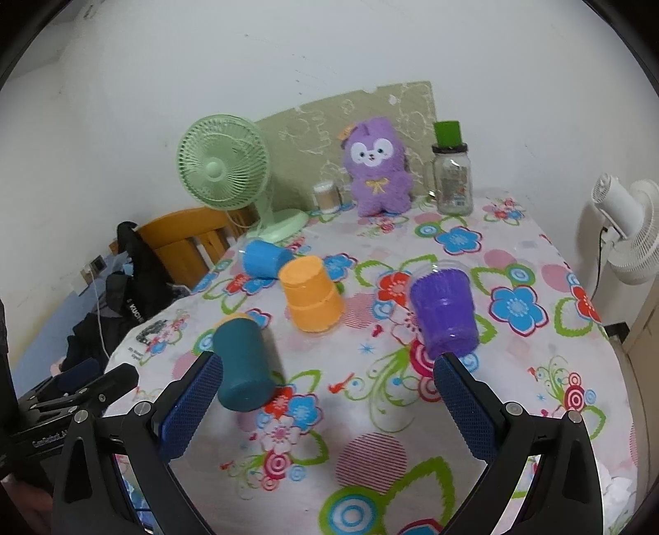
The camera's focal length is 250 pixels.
- the orange cup at (314,299) width, estimated (centimetres): 5.9
- the orange cup at (314,299) longest visible dimension (centimetres): 9.1
- d(the orange cup at (314,299), the purple cup at (442,301)) (centimetres): 13.8
